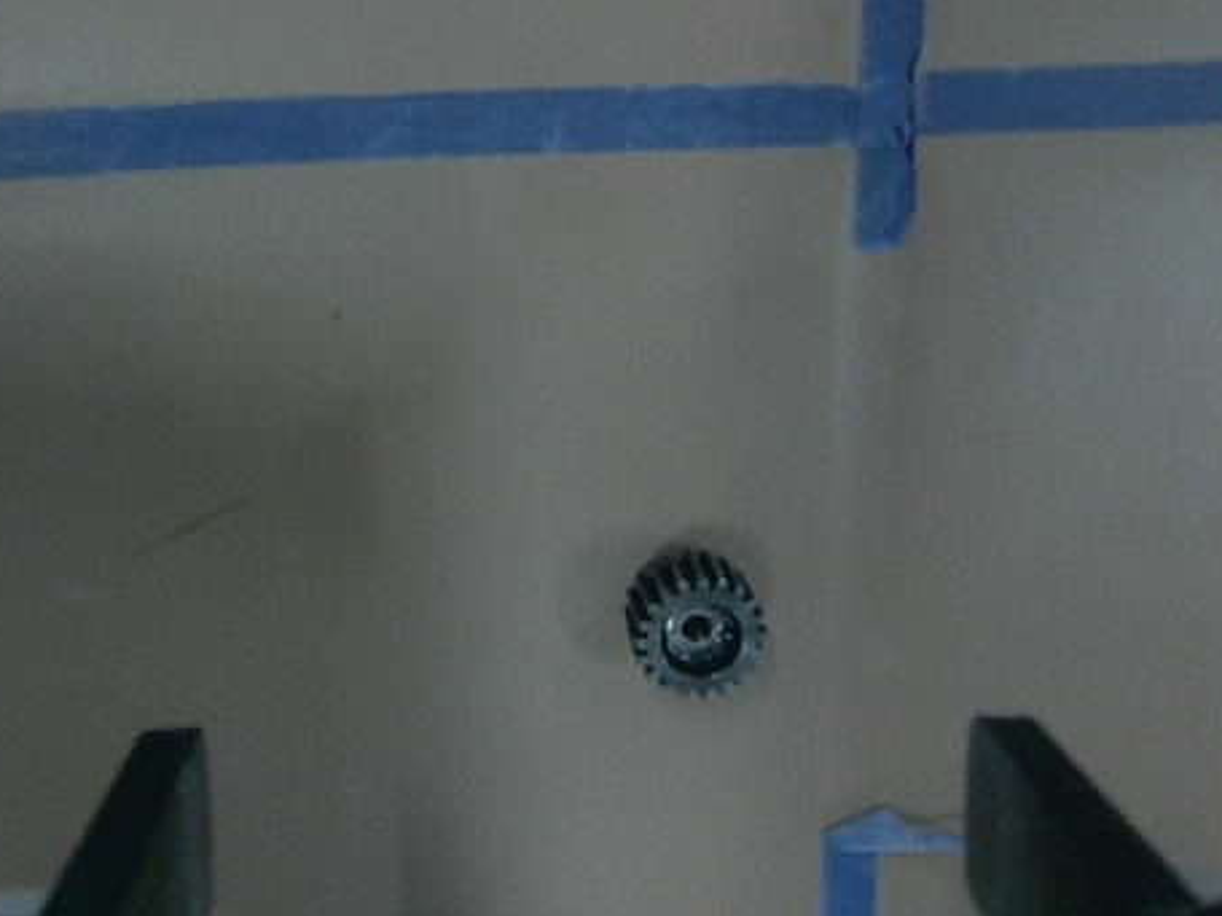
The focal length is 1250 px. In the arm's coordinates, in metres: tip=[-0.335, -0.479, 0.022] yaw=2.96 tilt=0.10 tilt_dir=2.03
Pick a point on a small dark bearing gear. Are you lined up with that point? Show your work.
Small dark bearing gear: pixel (694, 613)
Where the gripper would land: (542, 593)
Gap right in the image ≈ 0.025 m
Gap up in the image ≈ -0.004 m
Image right, in the arm's axes = (cos(yaw), sin(yaw)) = (cos(2.96), sin(2.96)) = (-0.984, 0.181)
Image up, in the arm's axes = (-sin(yaw), cos(yaw)) = (-0.181, -0.984)
Move = gap right * image right + gap up * image up = 0.025 * (-0.984, 0.181) + (-0.004) * (-0.181, -0.984) = (-0.024, 0.008) m
Target = tip + move = (-0.335, -0.479) + (-0.024, 0.008) = (-0.359, -0.471) m
Distance to move = sqrt((-0.024)^2 + 0.008^2) = 0.025 m
Lined up (within 0.02 m)? 0.025 >= 0.02, so no
